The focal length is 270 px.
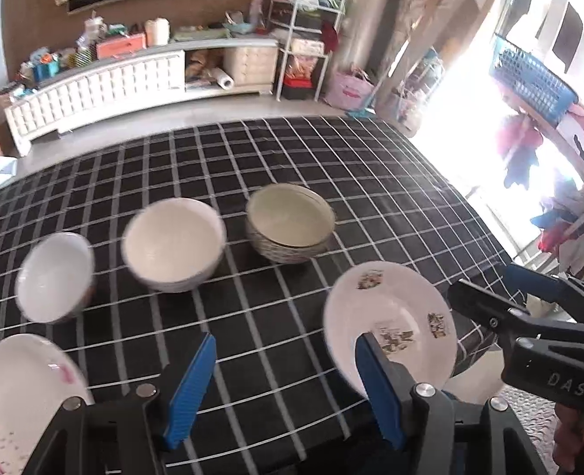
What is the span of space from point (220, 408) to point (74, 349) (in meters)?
0.181

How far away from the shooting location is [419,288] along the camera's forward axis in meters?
0.318

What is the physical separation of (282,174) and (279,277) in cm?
19.9

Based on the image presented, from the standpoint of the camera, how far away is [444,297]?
350 mm

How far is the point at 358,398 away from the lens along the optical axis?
0.798 feet

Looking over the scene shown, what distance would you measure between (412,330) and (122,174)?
0.500 metres

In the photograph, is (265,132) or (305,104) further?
(305,104)

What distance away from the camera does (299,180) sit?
1.458 feet

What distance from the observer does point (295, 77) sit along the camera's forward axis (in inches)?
61.97

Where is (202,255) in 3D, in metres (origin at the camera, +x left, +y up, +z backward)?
(0.100, -0.019, -0.292)

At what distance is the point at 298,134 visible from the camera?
21.50 inches

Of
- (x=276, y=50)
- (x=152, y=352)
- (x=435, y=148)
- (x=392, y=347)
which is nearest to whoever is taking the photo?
(x=152, y=352)

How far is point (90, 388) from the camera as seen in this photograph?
0.190 metres

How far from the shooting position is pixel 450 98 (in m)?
1.624

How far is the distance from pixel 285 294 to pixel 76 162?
0.475 metres

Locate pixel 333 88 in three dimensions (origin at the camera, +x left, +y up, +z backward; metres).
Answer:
(-0.289, 1.047, -1.676)

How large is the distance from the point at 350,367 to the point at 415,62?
2.314m

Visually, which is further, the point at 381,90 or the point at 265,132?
the point at 381,90

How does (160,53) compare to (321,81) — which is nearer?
(160,53)

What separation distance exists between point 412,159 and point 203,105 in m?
1.350

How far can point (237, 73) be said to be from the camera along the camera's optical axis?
57.60 inches

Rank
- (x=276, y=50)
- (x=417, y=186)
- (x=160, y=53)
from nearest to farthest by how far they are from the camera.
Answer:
(x=417, y=186) → (x=160, y=53) → (x=276, y=50)

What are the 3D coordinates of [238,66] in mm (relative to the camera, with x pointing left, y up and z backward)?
(320, 1078, -1430)
